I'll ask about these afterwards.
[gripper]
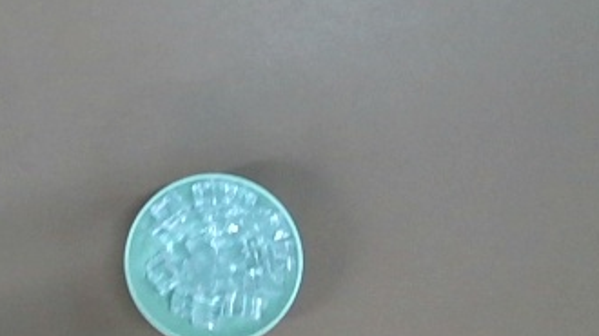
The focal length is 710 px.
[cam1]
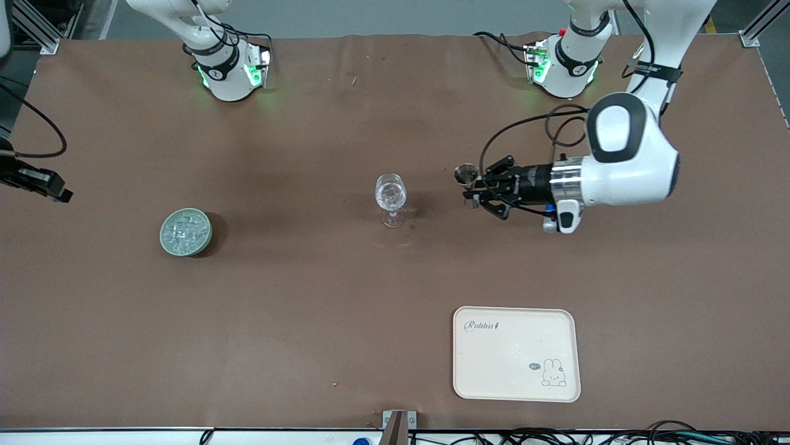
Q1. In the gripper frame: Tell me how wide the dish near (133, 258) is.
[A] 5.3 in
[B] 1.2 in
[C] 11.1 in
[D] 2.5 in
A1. A

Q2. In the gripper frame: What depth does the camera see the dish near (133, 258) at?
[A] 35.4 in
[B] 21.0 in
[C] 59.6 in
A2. B

